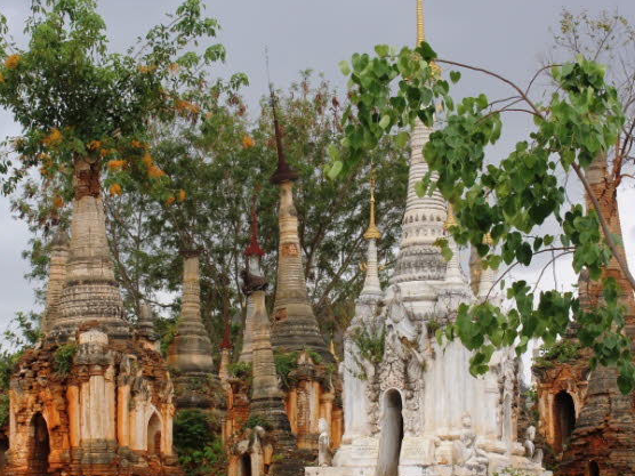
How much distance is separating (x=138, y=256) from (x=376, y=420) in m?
18.7

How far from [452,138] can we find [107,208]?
30.4 metres

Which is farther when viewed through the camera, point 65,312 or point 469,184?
point 65,312

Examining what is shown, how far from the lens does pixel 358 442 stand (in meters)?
19.8

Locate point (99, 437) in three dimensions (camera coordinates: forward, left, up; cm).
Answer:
(1878, 356, -327)

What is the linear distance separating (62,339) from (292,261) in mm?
10254

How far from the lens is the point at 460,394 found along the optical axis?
753 inches

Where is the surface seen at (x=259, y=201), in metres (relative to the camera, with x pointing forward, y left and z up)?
(36.71, 1.84, 1.16)

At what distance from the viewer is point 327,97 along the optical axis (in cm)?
3877

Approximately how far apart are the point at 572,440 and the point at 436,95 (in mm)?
15285

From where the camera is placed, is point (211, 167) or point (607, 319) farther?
point (211, 167)

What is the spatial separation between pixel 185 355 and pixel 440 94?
19002 mm

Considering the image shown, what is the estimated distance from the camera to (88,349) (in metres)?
19.1

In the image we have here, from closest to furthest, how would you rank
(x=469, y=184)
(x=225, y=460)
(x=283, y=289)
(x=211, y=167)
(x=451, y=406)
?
(x=469, y=184)
(x=451, y=406)
(x=225, y=460)
(x=283, y=289)
(x=211, y=167)

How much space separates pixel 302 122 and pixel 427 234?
17713 millimetres

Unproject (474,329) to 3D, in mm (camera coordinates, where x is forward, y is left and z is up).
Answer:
(8841, -1208, -703)

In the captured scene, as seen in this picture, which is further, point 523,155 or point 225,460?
point 225,460

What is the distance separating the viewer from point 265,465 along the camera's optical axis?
72.8 ft

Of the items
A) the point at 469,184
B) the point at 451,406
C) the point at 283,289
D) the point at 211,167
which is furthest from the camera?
the point at 211,167

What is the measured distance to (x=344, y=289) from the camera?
38.2 metres

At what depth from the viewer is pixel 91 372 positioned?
18966mm

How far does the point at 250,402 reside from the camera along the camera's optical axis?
943 inches

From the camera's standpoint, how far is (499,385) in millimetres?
19852
